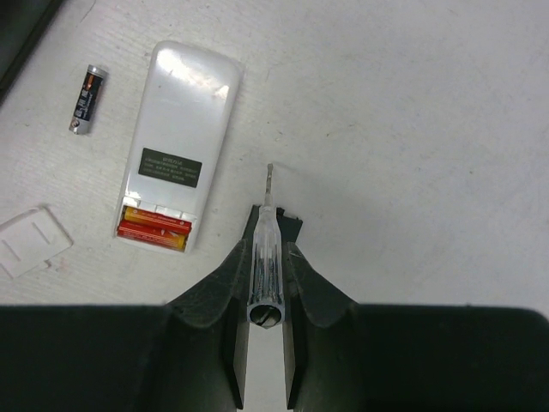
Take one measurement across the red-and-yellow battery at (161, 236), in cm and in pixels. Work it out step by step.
Actual size: about 4.3 cm
Opposite edges: (119, 227), (185, 242)
Size in the image = sqrt((185 - 119)^2 + (242 - 227)^2) = 68 px
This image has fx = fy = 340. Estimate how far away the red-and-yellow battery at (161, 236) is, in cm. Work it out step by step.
Distance = focal length * actual size / size in the image = 340 * 4.3 / 68 = 21.5 cm
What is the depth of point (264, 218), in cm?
15.6
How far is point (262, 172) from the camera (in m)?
0.238
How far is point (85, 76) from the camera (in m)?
0.203
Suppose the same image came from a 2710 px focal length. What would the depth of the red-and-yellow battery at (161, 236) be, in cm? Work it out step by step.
Distance = focal length * actual size / size in the image = 2710 * 4.3 / 68 = 171.4 cm
